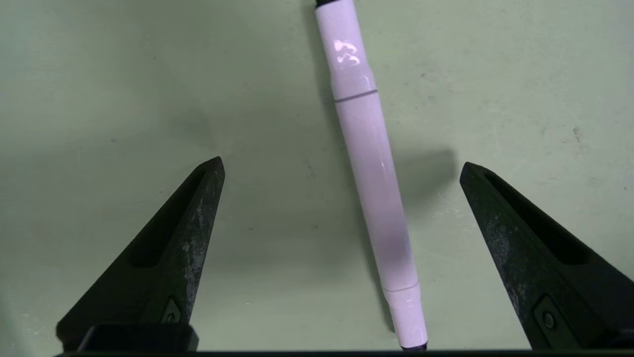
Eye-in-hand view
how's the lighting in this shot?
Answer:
the lighting is fairly dim and soft, with some faint shadows and darker areas toward the left.
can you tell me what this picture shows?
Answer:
a pale lavender pen or marker with dark ends lies on a scuffed, pale greenish-grey surface between two black gripper fingers.
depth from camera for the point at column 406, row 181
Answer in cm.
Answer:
Around 13.4 centimeters.
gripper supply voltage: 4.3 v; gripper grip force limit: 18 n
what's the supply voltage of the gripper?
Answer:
the gripper's supply voltage is 4.3 v.
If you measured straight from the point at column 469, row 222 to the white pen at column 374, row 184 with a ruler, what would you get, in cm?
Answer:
Around 5.3 centimeters.
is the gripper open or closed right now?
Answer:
the gripper is open, with a wide gap between its two fingers.
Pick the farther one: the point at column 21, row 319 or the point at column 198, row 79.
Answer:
The point at column 21, row 319.
